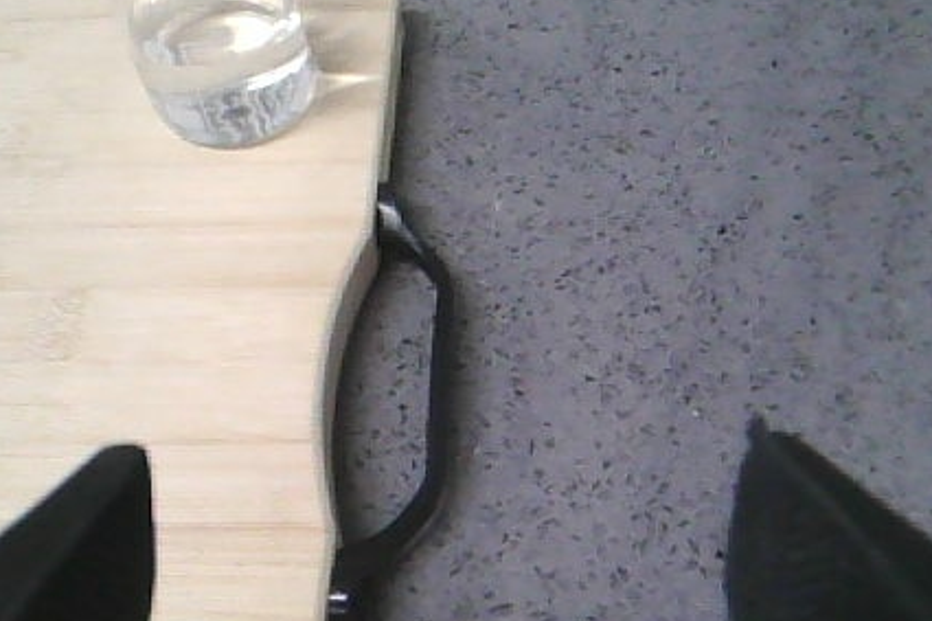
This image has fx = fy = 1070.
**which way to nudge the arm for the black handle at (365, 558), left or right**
left

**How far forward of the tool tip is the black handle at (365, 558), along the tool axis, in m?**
0.079 meters

